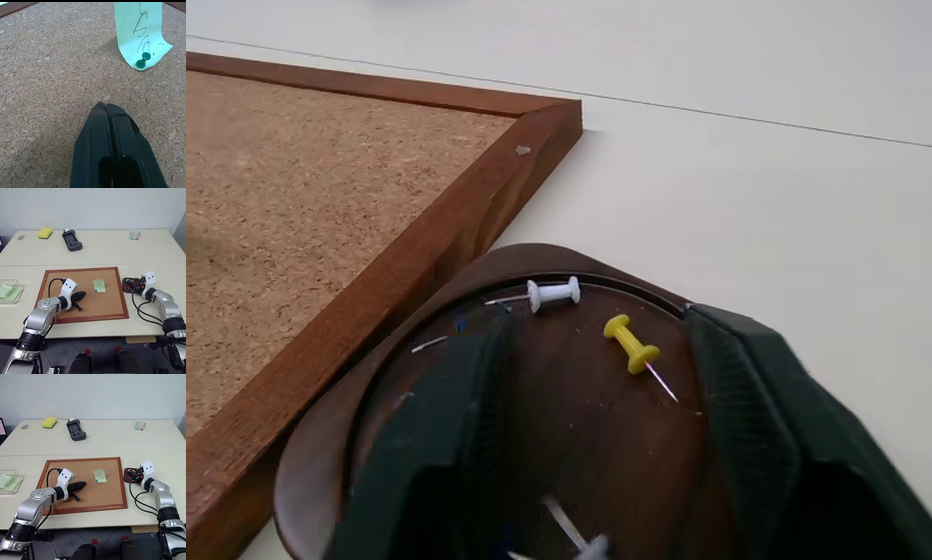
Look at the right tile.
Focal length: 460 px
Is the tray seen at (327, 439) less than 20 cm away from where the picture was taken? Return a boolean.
true
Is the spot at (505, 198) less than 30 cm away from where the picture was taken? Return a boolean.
true
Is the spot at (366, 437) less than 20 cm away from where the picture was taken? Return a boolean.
true
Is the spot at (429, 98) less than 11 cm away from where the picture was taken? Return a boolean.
false
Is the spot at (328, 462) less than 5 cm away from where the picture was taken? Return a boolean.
false
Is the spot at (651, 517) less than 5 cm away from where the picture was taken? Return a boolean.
false
